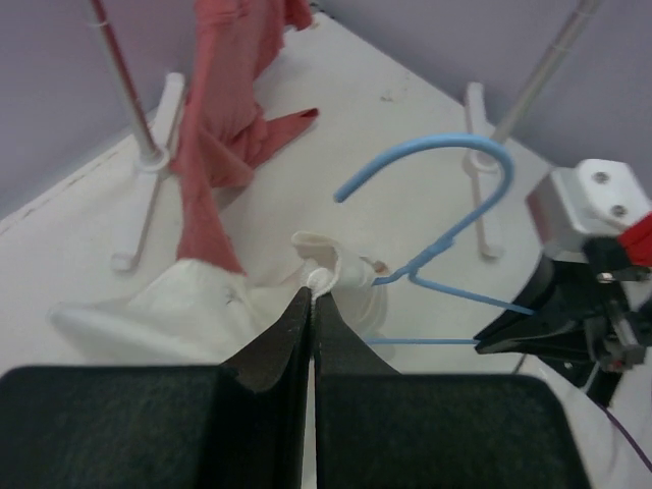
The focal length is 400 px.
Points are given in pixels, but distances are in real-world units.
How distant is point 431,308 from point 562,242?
0.42 metres

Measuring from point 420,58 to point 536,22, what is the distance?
0.24 metres

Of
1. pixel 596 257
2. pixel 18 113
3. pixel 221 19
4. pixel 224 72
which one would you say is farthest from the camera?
pixel 18 113

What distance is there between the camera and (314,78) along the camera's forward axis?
2.513 ft

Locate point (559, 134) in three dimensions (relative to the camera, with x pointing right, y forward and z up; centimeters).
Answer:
(42.7, 73.9, 21.2)

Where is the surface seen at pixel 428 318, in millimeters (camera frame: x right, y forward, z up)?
(141, 585, -104)

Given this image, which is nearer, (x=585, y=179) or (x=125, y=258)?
(x=585, y=179)

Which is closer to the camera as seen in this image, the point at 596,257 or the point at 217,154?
the point at 596,257

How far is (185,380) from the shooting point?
3.9cm

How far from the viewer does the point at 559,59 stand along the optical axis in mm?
497

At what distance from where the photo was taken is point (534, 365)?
1.856 feet

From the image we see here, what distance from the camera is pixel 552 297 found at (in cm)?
24.2

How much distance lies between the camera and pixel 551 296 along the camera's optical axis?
24.3cm

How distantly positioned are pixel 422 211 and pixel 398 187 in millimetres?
57

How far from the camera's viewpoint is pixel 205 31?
0.31m

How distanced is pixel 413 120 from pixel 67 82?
56.1cm

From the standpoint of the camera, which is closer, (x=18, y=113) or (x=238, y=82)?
(x=238, y=82)

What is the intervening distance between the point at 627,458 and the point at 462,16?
742 millimetres

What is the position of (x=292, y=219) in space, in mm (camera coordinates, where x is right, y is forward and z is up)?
(-63, 630, 44)

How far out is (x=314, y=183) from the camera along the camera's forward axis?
0.66 metres

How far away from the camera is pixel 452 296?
0.60 metres

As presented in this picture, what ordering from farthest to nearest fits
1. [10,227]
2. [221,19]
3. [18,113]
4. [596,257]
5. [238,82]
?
[10,227]
[18,113]
[238,82]
[221,19]
[596,257]

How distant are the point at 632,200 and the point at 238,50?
362 millimetres
